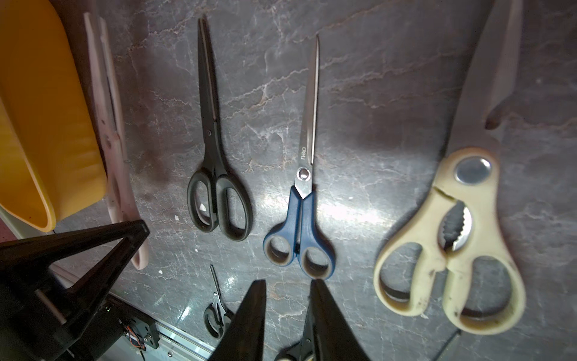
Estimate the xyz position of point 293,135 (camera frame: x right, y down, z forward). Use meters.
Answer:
(0.007, -0.029, 0.153)

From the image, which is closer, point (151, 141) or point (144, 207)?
point (151, 141)

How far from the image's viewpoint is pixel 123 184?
0.567 ft

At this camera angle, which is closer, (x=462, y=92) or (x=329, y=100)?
(x=462, y=92)

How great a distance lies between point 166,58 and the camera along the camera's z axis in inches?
6.77

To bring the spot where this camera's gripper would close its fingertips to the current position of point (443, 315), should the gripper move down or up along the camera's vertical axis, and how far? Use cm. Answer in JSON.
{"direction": "down", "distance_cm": 4.8}

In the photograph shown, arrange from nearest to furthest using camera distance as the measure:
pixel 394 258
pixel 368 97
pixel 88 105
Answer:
pixel 368 97
pixel 394 258
pixel 88 105

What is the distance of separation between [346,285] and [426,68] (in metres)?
0.162

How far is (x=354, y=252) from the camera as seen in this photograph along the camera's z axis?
0.166 m

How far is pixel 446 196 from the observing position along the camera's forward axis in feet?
0.393

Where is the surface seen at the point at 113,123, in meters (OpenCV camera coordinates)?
(-0.131, -0.038, 0.155)

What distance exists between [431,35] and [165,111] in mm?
209

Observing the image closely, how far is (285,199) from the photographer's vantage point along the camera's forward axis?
0.572 ft

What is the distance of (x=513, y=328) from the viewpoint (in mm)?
139

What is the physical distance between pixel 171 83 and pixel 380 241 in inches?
8.41

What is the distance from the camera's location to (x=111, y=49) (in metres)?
0.191

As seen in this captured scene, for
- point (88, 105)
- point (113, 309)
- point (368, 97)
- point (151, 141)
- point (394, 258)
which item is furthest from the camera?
point (113, 309)

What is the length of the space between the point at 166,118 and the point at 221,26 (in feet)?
0.317

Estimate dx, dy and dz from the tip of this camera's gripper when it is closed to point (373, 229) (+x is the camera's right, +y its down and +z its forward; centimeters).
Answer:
(6.7, -1.4, 5.8)

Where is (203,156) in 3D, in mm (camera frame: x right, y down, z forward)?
(-77, -19, 193)

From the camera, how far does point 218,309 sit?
0.270 meters

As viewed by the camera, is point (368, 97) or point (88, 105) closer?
point (368, 97)

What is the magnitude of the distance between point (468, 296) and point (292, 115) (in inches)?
6.82

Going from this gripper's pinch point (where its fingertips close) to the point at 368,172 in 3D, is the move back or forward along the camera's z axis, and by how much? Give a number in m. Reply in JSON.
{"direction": "forward", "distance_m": 0.046}

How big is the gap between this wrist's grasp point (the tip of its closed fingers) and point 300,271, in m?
0.107

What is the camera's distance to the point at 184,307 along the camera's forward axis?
12.08 inches

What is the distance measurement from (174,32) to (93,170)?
19.2cm
